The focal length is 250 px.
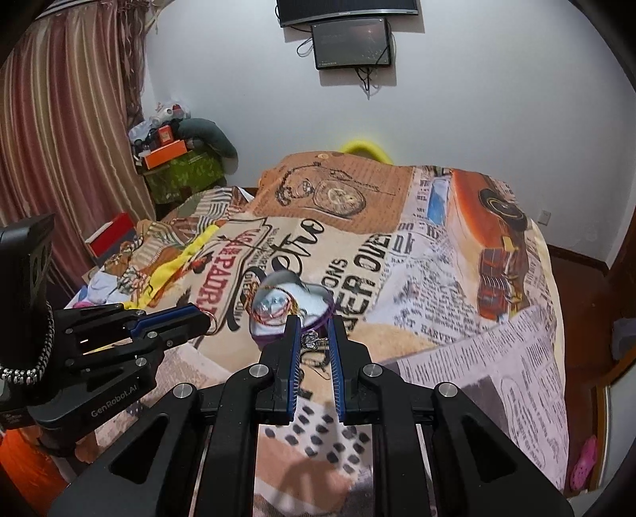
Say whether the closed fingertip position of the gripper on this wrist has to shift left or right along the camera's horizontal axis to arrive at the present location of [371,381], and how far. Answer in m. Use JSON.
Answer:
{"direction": "right", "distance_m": 0.019}

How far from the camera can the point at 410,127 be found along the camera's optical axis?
1.080 m

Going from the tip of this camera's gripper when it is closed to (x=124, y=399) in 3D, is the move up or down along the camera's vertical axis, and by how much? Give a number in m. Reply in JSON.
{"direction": "down", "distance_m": 0.027}

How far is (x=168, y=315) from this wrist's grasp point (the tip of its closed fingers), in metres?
0.107

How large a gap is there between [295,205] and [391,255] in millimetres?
273

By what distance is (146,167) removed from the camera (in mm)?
1290

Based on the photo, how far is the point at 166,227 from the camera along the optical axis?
918 mm

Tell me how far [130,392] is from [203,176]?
5.596 ft

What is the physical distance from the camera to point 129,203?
140.9 centimetres

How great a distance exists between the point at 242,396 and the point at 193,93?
6.573 feet

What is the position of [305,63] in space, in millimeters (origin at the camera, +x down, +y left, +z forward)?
(-1106, 28, 1035)

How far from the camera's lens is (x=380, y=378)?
0.073 meters

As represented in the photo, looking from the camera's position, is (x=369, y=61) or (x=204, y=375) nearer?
(x=204, y=375)

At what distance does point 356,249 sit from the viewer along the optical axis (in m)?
0.374

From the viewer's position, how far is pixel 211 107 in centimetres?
138.7

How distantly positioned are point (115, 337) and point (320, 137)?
1.436 metres

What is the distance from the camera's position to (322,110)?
1.201 meters

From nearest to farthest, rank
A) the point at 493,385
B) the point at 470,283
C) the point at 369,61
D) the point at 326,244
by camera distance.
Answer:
the point at 493,385 < the point at 470,283 < the point at 326,244 < the point at 369,61

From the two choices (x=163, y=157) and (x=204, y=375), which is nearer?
(x=204, y=375)

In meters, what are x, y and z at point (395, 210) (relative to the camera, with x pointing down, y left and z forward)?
(-0.127, -0.207, 0.560)

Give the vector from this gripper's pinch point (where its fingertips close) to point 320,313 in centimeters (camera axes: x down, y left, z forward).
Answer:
(1.9, -1.1, 14.0)

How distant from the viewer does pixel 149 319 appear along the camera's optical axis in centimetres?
14.5

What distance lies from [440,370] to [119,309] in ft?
0.990

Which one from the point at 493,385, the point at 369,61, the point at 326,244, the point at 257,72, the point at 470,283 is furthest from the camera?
the point at 257,72

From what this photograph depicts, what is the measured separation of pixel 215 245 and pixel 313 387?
0.329 m

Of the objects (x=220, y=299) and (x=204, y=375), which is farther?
(x=220, y=299)

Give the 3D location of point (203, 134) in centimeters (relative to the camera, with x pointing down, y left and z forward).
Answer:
(-83.2, 69.2, 132.9)
